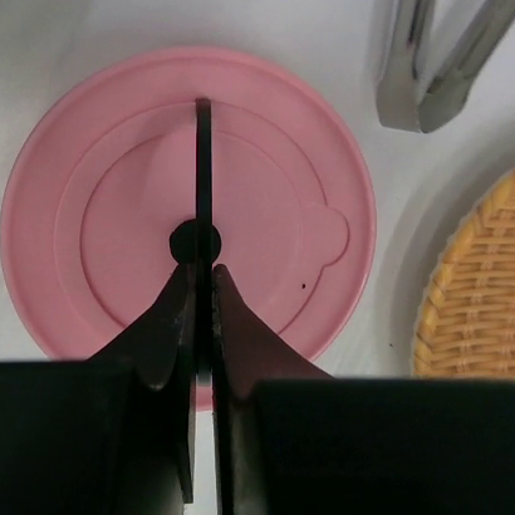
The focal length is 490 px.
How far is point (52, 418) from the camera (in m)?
0.032
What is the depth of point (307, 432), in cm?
3.1
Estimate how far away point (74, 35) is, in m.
0.165
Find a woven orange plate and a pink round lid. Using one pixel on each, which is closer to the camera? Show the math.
Woven orange plate: at (509, 302), depth ≈ 21.7 cm
Pink round lid: at (101, 185), depth ≈ 16.6 cm
Comparison: 16.6 < 21.7
Closer to the camera: pink round lid
